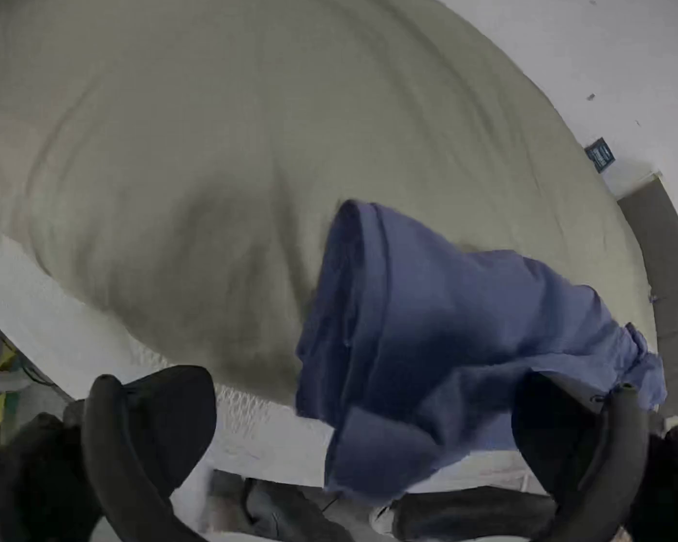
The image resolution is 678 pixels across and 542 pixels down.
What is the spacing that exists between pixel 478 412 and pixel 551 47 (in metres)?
1.293

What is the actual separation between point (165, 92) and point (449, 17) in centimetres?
69.6

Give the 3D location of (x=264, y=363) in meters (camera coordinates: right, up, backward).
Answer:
(-0.032, -0.040, -0.112)

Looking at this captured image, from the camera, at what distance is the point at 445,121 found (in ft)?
0.635

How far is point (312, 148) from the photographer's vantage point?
128 mm

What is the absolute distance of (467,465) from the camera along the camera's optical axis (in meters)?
0.156

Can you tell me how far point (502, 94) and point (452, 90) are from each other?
0.645ft

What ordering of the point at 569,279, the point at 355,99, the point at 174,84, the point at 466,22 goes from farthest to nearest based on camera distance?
1. the point at 466,22
2. the point at 569,279
3. the point at 355,99
4. the point at 174,84

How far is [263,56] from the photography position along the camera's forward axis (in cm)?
13.2

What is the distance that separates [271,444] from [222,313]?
74 mm

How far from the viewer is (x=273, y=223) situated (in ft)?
0.366

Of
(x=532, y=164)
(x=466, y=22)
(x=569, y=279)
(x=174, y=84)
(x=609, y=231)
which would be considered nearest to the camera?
(x=174, y=84)

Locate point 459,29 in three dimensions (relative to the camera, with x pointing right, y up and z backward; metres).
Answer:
(0.260, 0.543, -0.409)

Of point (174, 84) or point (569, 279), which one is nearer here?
point (174, 84)

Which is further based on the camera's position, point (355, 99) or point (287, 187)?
point (355, 99)

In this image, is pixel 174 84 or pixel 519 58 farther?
pixel 519 58

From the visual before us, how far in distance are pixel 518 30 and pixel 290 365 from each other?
1.265 meters

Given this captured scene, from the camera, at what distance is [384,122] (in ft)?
0.519

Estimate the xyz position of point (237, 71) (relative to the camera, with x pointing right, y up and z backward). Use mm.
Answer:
(-61, 110, -122)

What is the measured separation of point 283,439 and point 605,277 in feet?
1.792

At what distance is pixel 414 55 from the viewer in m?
0.216

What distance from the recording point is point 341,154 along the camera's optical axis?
0.445ft

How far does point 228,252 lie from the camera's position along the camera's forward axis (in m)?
0.104
